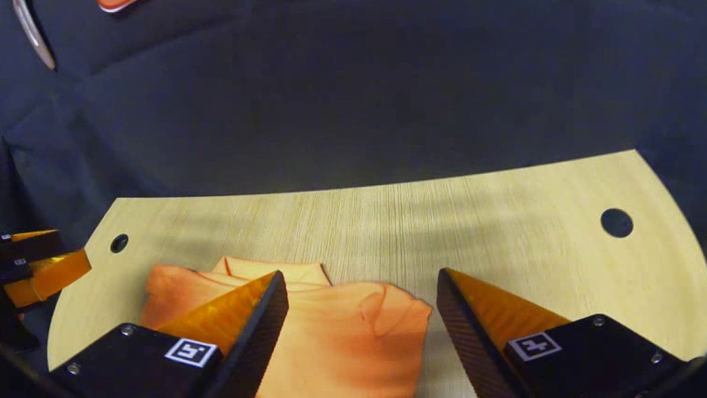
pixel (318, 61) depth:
27.3 cm
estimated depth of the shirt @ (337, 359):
26.9 cm
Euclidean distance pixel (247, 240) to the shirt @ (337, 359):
24.3 cm
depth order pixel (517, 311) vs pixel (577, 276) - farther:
pixel (577, 276)
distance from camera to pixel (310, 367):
26.4 cm
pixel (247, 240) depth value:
42.8 cm
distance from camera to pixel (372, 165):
41.5 cm
